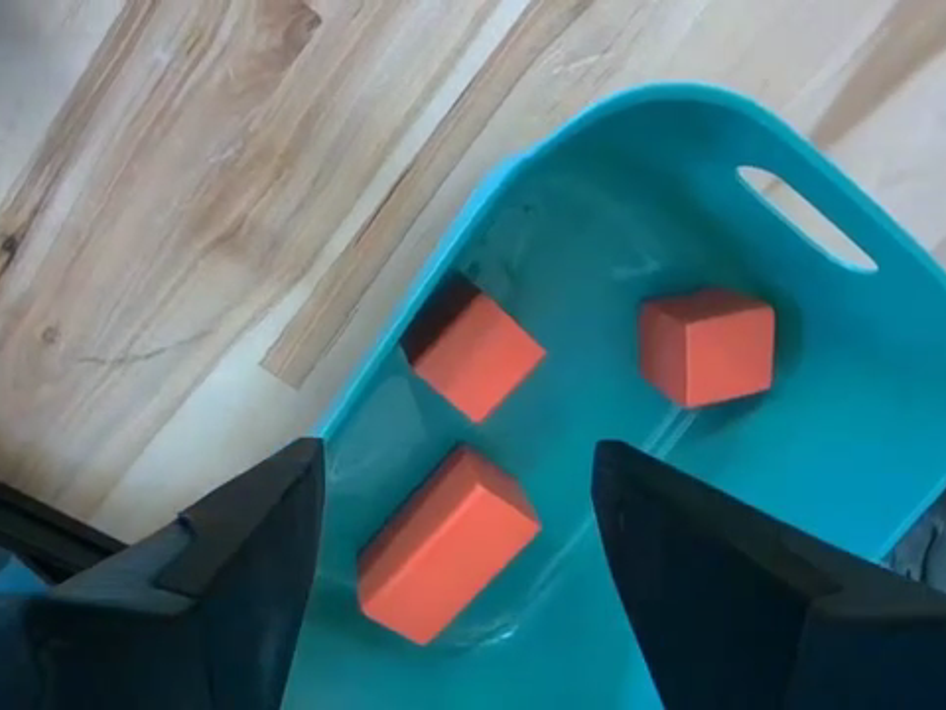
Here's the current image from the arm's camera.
How far should the hand move laterally to line up with the green tray at pixel (881, 375) in inches?
=> right 5.0 inches
distance from camera to the green tray at pixel (881, 375) in inches?
=> roughly 7.3 inches
